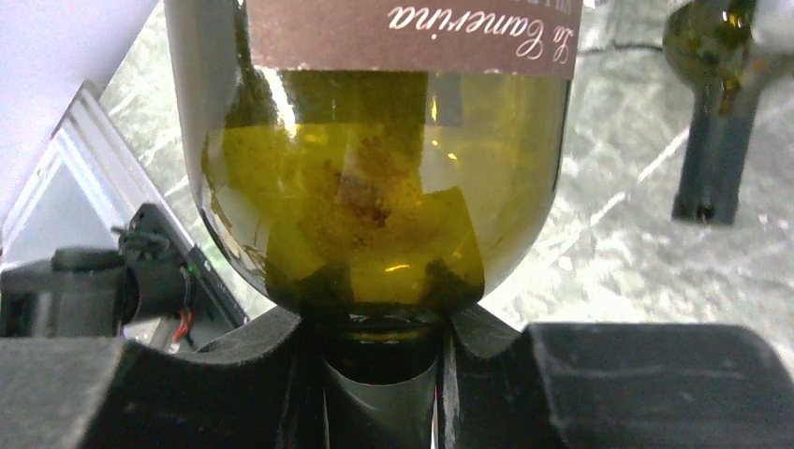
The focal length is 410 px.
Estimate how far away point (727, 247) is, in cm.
26.2
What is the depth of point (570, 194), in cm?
29.8
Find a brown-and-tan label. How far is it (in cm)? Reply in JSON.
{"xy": [486, 36], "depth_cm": 6.3}
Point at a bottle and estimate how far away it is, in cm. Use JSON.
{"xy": [728, 36], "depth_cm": 21.1}
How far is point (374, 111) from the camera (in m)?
0.064
